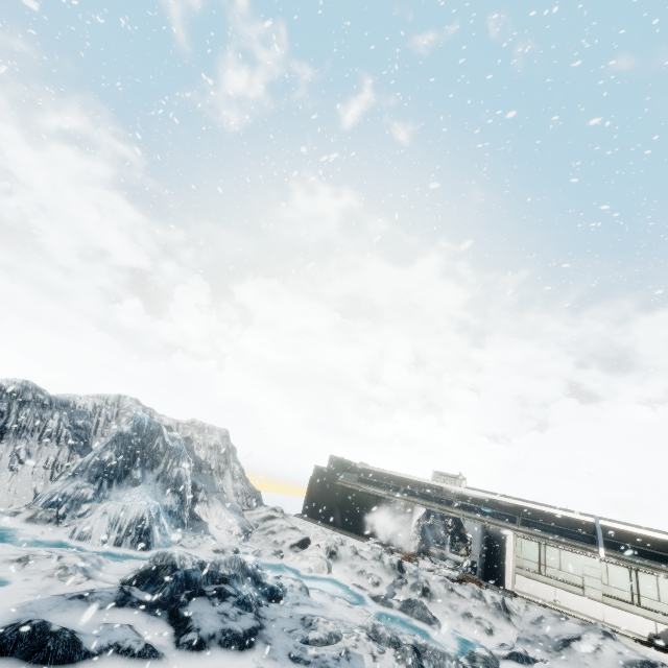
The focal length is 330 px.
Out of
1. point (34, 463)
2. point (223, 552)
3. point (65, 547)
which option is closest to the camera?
point (65, 547)

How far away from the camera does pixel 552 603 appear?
53.9 feet

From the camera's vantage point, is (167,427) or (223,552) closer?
(223,552)

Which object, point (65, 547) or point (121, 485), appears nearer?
point (65, 547)

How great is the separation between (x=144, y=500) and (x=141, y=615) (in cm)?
865

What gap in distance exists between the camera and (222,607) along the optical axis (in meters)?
9.56

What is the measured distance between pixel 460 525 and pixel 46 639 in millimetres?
27512

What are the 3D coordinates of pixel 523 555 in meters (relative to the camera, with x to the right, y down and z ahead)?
(10.08, 11.80, 17.77)

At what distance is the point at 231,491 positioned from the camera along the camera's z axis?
23.2 meters

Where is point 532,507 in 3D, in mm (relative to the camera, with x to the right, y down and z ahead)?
(12436, 10870, 20891)

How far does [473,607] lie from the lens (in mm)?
14820

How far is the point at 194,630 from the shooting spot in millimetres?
8344

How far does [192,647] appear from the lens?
7.93 m

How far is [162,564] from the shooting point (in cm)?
1044

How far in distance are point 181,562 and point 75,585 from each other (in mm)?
2697

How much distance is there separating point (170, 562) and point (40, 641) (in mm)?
4039

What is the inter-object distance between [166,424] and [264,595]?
1646cm

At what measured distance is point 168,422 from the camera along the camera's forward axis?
24.9 metres

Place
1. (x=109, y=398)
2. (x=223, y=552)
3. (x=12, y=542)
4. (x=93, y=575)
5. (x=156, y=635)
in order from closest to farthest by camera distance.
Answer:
(x=156, y=635)
(x=93, y=575)
(x=12, y=542)
(x=223, y=552)
(x=109, y=398)

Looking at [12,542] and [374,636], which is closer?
[374,636]

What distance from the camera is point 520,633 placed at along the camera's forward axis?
14047 millimetres

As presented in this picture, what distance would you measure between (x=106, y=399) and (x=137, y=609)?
1764cm

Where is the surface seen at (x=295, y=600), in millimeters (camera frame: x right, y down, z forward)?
(-1374, 9619, 12047)
